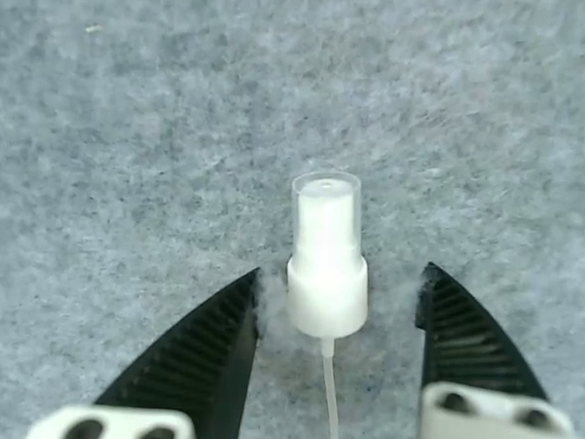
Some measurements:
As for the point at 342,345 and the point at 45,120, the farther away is the point at 342,345.
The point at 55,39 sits 4.1in from the camera.
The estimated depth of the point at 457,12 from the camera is 3.9in.
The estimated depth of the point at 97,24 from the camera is 4.0in.
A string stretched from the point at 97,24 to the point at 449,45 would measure 3.2in.
